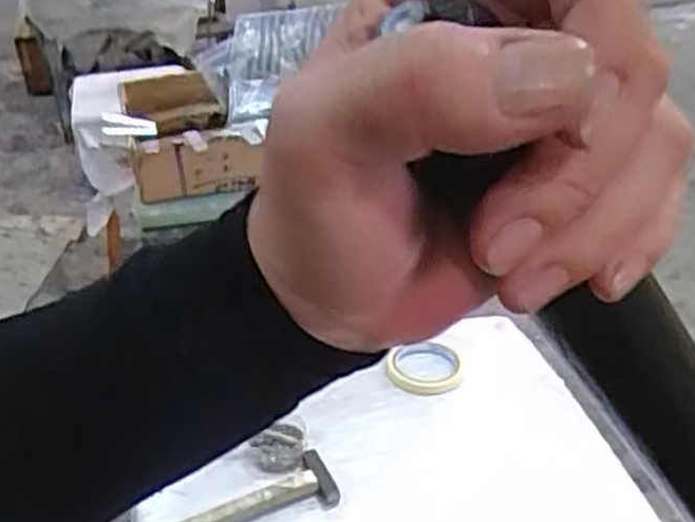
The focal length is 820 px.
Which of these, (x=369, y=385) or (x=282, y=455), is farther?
(x=369, y=385)

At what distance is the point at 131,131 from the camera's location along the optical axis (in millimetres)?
1072

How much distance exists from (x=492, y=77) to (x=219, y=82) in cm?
110.2

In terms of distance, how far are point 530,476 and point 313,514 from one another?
23.6 cm

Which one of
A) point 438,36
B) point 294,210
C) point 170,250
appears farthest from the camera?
point 170,250

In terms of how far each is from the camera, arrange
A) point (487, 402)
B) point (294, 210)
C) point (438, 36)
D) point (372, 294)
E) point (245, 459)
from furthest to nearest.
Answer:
point (487, 402)
point (245, 459)
point (372, 294)
point (294, 210)
point (438, 36)

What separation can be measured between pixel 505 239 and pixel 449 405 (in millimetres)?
811

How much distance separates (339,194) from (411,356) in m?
0.87

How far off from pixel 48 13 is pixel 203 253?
256.9cm

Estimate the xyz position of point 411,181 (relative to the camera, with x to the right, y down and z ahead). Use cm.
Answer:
(1.3, -1.6, 17.0)

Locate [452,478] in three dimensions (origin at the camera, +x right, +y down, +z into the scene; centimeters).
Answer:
(11.3, 23.3, 86.5)

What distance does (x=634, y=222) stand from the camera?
0.597 ft

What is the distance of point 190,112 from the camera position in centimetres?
117.5

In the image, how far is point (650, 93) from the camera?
0.17 meters

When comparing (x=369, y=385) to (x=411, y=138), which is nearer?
(x=411, y=138)

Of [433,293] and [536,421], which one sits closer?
[433,293]

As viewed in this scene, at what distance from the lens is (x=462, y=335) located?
3.513ft

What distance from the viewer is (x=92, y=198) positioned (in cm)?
248.0

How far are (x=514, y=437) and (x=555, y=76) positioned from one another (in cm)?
81.0

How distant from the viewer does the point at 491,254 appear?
17.1 cm

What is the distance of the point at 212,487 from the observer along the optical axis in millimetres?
852

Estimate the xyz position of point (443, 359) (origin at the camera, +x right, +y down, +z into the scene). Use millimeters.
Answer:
(120, 124, 1022)

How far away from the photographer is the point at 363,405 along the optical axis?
0.94 meters
